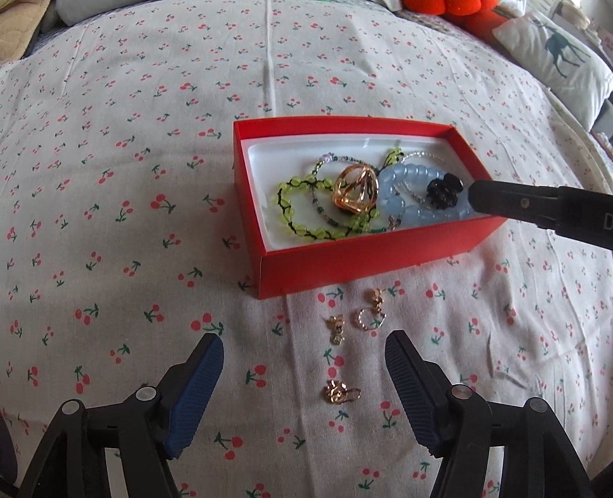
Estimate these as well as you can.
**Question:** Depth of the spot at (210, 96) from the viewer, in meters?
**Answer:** Its depth is about 0.232m.

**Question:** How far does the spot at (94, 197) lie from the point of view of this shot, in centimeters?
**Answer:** Approximately 16.7cm.

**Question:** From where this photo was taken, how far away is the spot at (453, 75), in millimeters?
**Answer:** I'd say 351mm.

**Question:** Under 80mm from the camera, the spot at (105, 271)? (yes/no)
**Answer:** No

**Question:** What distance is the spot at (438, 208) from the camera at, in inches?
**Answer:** Roughly 6.9in from the viewpoint.

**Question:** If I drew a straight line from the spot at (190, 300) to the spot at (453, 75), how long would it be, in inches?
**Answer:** My estimate is 19.5in.

